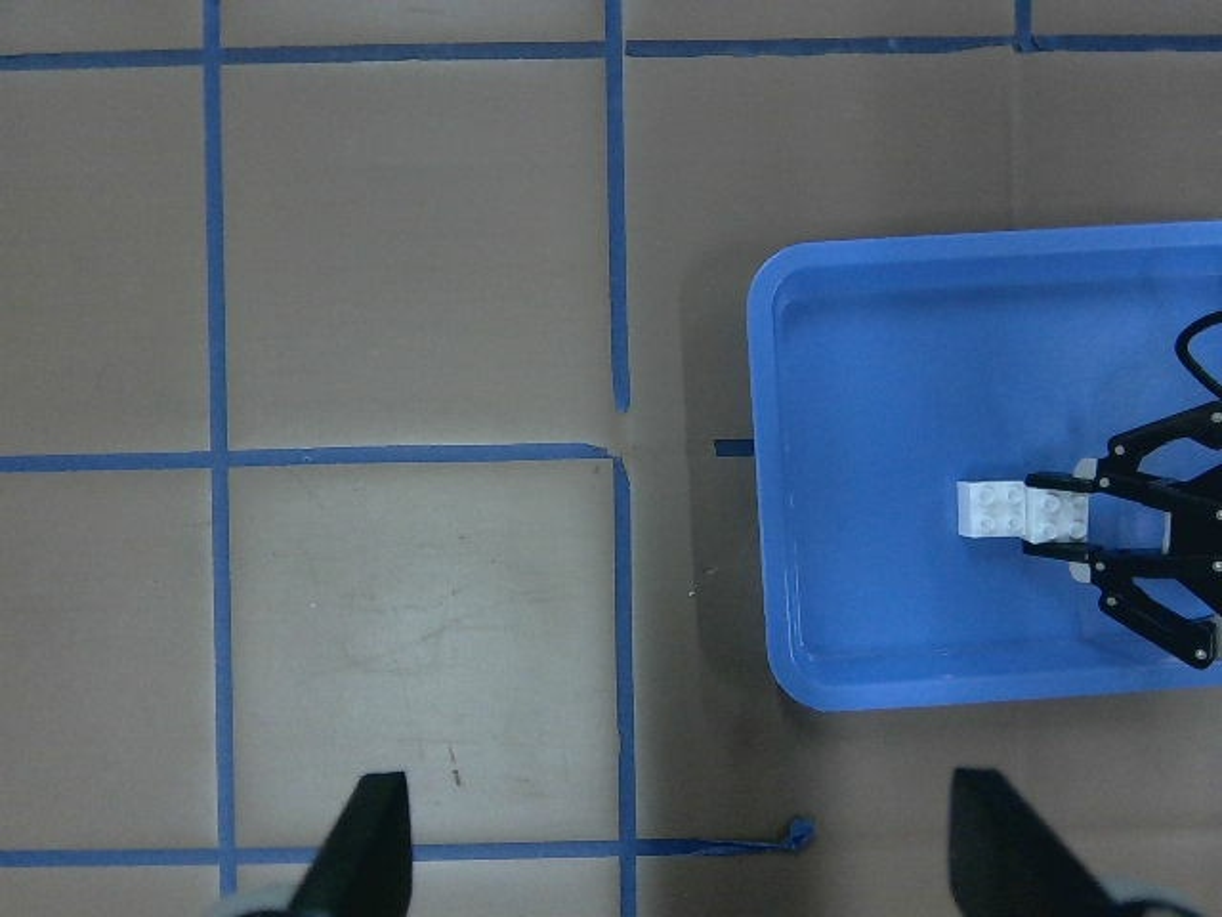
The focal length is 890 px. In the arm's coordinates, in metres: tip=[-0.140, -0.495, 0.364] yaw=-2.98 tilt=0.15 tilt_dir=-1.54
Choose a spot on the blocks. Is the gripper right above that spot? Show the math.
Blocks: pixel (1009, 511)
Going straight down, the gripper lands at: (631, 579)
Error right in the image ≈ 0.220 m
Error up in the image ≈ 0.036 m
Image right, in the arm's axes = (cos(yaw), sin(yaw)) = (cos(-2.98), sin(-2.98)) = (-0.987, -0.161)
Image up, in the arm's axes = (-sin(yaw), cos(yaw)) = (0.161, -0.987)
Move = error right × image right + error up × image up = 0.220 × (-0.987, -0.161) + 0.036 × (0.161, -0.987) = (-0.211, -0.071) m
Target = tip + move = (-0.140, -0.495) + (-0.211, -0.071) = (-0.351, -0.566) m
Distance to move = √((-0.211)² + (-0.071)²) = 0.223 m
Lined up (within 0.02 m)? 0.223 ≥ 0.02, so no
